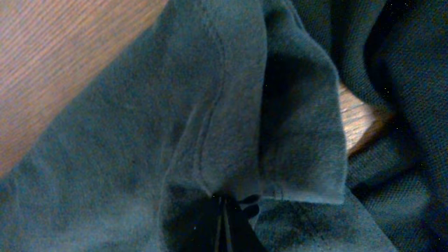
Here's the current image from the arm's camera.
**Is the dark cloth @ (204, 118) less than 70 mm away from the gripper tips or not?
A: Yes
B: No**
A: Yes

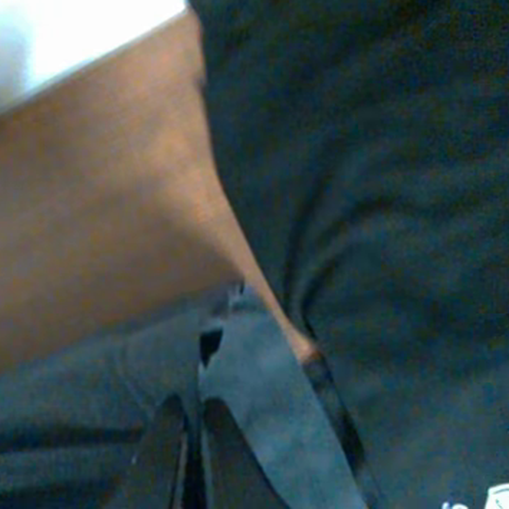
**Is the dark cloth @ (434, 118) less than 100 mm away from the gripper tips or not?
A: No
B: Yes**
A: No

